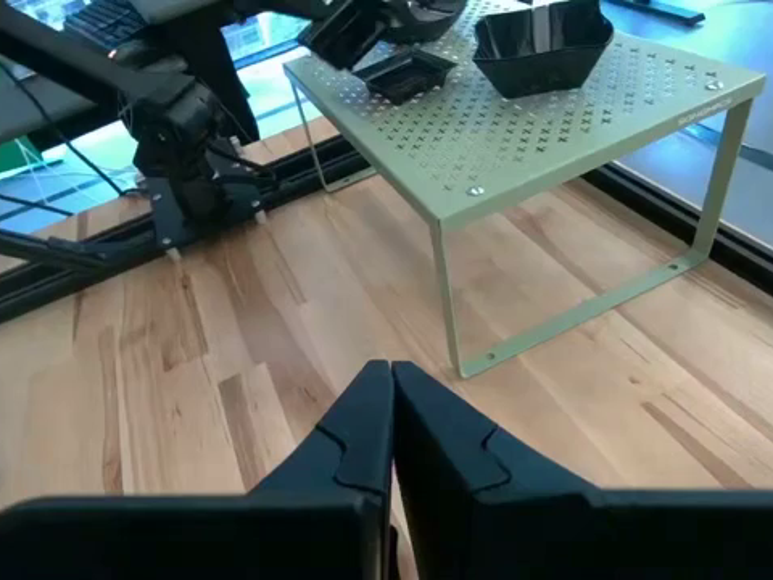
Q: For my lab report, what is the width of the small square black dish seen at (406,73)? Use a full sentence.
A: The small square black dish seen at (406,73) is approximately 6.2 cm in width.
